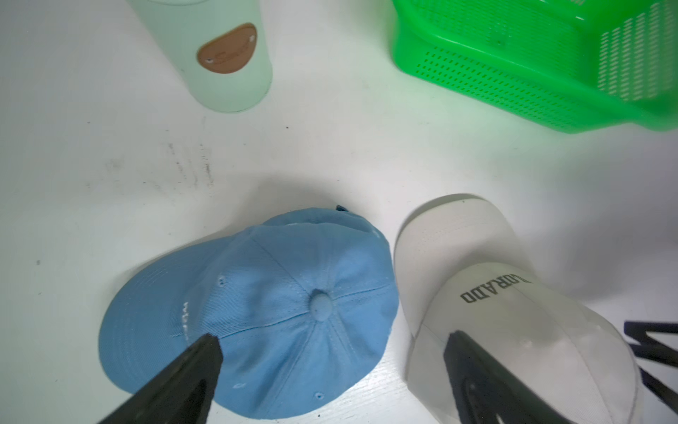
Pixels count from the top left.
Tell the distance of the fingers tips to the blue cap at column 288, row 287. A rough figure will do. About 3 in
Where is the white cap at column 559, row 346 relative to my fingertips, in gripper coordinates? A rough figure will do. 7 in right, 3 in down, 2 in forward
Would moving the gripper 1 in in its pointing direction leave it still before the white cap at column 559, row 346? Yes
